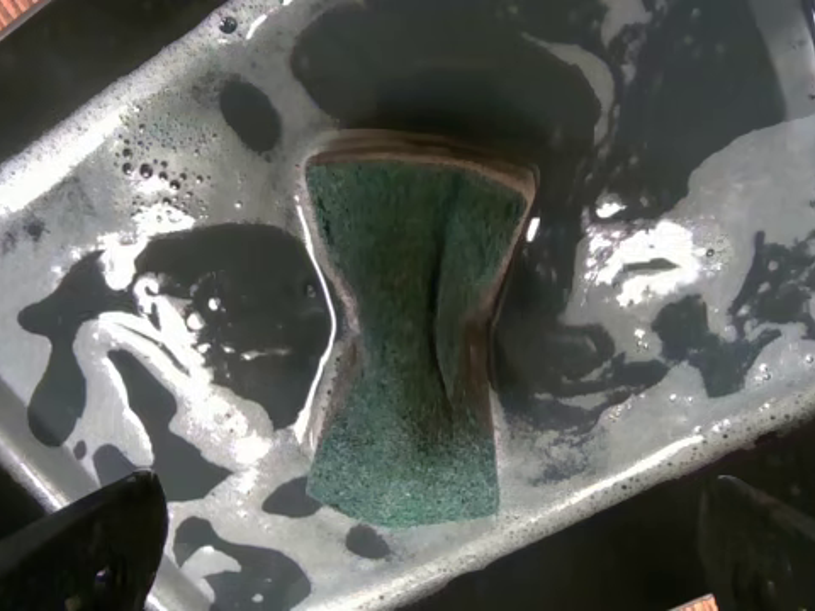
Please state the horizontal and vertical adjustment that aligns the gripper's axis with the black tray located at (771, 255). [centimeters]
9.1 cm to the right, 2.1 cm up
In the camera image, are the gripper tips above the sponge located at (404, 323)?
no
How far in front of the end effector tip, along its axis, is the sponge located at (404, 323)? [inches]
1.6 in
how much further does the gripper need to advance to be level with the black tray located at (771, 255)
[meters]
0.066 m
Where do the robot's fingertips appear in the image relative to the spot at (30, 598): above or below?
above
